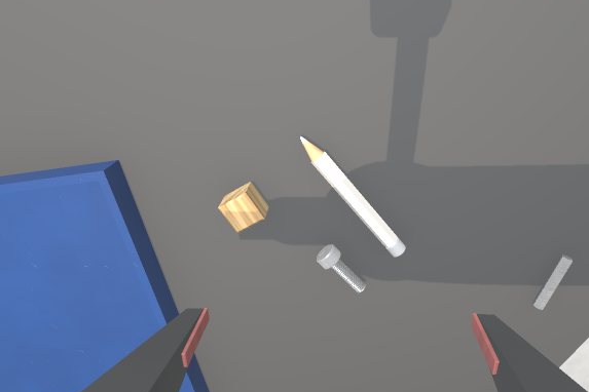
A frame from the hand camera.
Operator: Should the end effector go left or right so it's aligned with the block?
Robot: left
Operator: To line the hand up with the pencil, how far left or right, and how far up or down (cm)? Just the number. Use signs: + is right and down.
Robot: [0.8, -1.5]
Operator: How much approach distance remains between the fingertips and the pencil (cm)? Just the number.
Robot: 9.4
Operator: Work out how far left or right the driver bit is from the claw. (Unit: cm) Just the number. Count right as positive.
Robot: 14.5
Operator: how much do i slide the jaws over and up or down so they're lined up on point (342, 55)
(Unit: cm) Just the number. Positive means right and down.
Robot: [0.0, -9.5]
Operator: What side-to-side motion aligns the claw with the tray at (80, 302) (cm)? Just the number. Count right as positive.
Robot: -18.5
Operator: How much should the claw move across and up or down to aim at point (107, 207) (cm)? Just the number. Positive means right and down.
Robot: [-14.8, -0.5]
